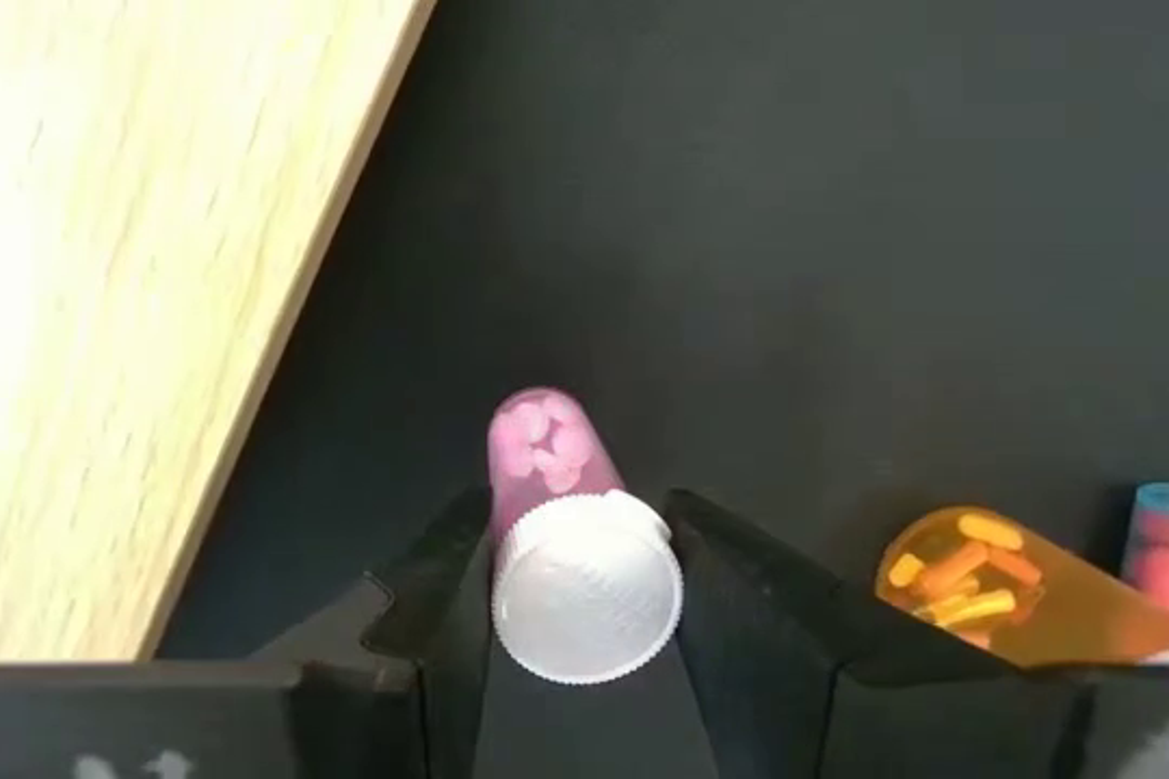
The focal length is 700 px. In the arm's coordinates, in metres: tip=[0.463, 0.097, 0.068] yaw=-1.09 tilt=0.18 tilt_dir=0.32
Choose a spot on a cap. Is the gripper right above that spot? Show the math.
Cap: pixel (589, 583)
Going straight down, the gripper lands at: (581, 518)
Error right in the image ≈ -0.001 m
Error up in the image ≈ 0.000 m
Image right, in the arm's axes = (cos(yaw), sin(yaw)) = (cos(-1.09), sin(-1.09)) = (0.462, -0.887)
Image up, in the arm's axes = (-sin(yaw), cos(yaw)) = (0.887, 0.462)
Move = error right × image right + error up × image up = -0.001 × (0.462, -0.887) + 0.000 × (0.887, 0.462) = (0.000, 0.001) m
New position = tip + move = (0.463, 0.097) + (0.000, 0.001) = (0.463, 0.098) m
Distance to move = √(0.000² + 0.001²) = 0.001 m
Lined up (within 0.02 m)? 0.001 < 0.02, so yes
